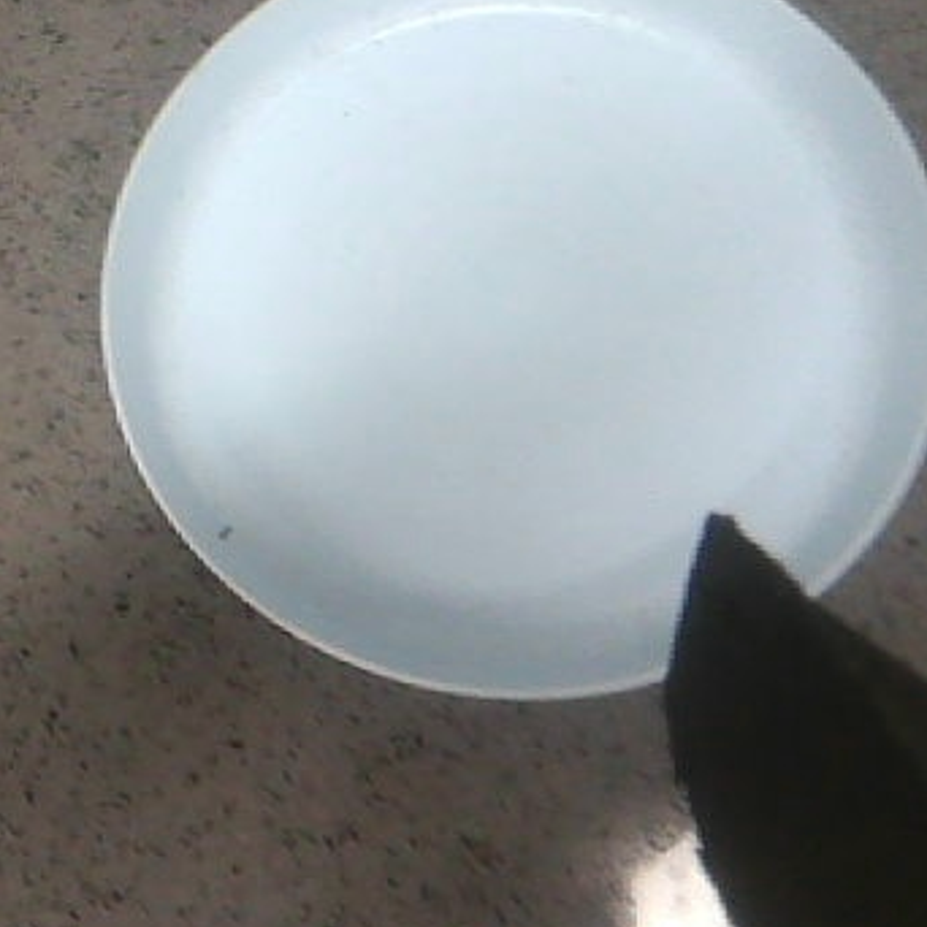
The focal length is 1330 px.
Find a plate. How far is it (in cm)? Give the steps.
Position in the image: (527, 250)
Endpoints: (160, 501), (887, 109)
Apparent span = sqrt((887 - 160)**2 + (501 - 109)**2) = 826 px
Physical span ~ 18.3 cm
Depth = focal length * physical span / apparent span = 1330 * 18.3 / 826 = 29.5 cm
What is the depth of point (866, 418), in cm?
28.6
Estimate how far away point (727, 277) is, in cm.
30.5
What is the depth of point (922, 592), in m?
0.284
